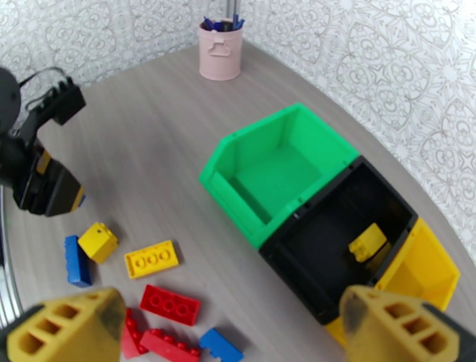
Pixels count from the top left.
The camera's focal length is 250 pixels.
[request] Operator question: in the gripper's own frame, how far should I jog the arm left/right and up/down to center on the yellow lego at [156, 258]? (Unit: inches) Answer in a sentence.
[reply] In gripper coordinates, pointing the fingers straight at the yellow lego at [156, 258] calls for a shift of 3.9 inches left and 5.0 inches down.
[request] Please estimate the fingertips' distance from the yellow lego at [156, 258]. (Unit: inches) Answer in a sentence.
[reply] The gap between the jaw tips and the yellow lego at [156, 258] is about 8.8 inches.
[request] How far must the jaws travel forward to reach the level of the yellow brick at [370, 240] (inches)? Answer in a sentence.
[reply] Along the tool axis, the yellow brick at [370, 240] sits beyond the tool tip by 6.3 inches.
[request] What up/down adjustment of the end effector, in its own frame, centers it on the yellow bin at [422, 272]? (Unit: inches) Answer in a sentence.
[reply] The up/down move of the end effector in its own frame that lines it up with the yellow bin at [422, 272] is 6.1 inches down.
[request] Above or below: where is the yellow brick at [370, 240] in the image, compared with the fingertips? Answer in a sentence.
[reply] In the image, the yellow brick at [370, 240] is above the fingertips.
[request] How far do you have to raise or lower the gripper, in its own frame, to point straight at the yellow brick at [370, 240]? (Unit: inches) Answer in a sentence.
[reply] For the arm to point straight at the yellow brick at [370, 240], its up/down shift in gripper coordinates is 4.4 inches down.
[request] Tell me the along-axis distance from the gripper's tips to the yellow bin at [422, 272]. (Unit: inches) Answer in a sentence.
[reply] Projected onto the approach axis, the distance from the fingertips to the yellow bin comes to 4.7 inches.
